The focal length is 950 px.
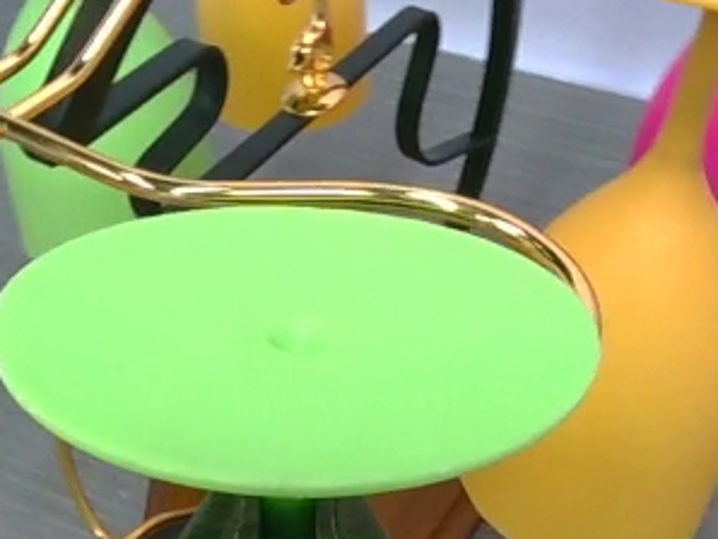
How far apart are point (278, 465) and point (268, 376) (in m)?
0.017

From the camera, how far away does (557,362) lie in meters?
0.117

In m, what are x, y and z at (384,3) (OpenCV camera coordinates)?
(0.018, -0.195, 0.731)

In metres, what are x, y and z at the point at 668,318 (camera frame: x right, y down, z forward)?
(0.074, 0.012, 0.231)

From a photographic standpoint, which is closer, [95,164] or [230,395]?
[230,395]

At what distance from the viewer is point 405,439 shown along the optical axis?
10.4 centimetres

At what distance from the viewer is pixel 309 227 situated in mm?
147

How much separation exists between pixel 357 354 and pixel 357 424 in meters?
0.015

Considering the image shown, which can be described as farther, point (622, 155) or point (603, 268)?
point (622, 155)

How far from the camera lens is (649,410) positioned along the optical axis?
0.235 m

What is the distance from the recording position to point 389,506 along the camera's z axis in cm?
39.6

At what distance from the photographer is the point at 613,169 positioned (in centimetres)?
59.4

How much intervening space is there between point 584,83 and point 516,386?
1.990ft

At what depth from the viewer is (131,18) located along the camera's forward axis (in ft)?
0.659

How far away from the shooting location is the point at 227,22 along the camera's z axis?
0.431 m

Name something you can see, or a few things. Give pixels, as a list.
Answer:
- green glass [292,350]

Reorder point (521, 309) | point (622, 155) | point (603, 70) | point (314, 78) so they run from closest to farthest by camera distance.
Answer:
point (521, 309)
point (314, 78)
point (622, 155)
point (603, 70)

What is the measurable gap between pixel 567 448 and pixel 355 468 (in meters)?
0.158
